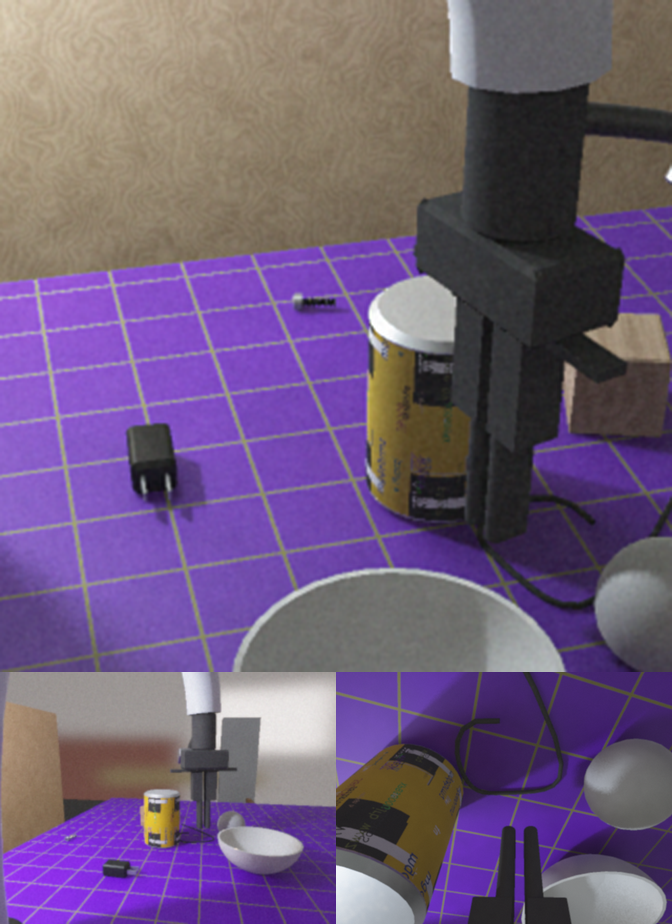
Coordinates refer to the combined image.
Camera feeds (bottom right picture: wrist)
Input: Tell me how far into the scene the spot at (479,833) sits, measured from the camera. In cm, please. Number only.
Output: 22.6
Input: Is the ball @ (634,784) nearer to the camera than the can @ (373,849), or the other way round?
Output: can
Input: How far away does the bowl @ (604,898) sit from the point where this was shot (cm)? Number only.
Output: 26.4
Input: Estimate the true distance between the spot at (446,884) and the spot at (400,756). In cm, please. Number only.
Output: 17.1
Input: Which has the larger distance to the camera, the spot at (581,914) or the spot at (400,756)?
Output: spot at (581,914)
